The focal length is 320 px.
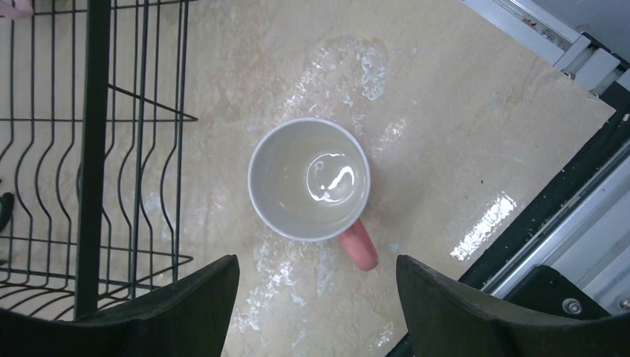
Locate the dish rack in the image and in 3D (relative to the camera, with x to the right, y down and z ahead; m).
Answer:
(89,149), at (-0.132, -0.019, 0.182)

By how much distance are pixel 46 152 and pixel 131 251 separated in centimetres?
15.4

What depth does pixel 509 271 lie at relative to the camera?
283mm

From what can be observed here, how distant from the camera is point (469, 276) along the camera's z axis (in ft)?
0.949

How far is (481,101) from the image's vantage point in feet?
0.934

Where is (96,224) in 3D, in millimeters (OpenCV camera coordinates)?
(-132, 25, 187)

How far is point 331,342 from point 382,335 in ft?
0.166

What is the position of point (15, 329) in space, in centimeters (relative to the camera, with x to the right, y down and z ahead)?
(-3.9, 1.9, 4.1)

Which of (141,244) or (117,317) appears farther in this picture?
(141,244)

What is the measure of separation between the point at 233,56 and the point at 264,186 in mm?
173

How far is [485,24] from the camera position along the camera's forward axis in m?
0.283

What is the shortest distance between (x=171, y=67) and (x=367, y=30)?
204 mm

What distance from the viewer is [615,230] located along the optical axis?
0.265 metres

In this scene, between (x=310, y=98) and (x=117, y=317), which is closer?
(x=117, y=317)

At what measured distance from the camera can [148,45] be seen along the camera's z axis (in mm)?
337

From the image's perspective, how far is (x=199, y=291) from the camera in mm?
99

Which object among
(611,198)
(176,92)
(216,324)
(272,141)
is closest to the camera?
(216,324)

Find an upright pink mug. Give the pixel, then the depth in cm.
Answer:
(310,179), 31.5 cm

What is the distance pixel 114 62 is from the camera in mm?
342
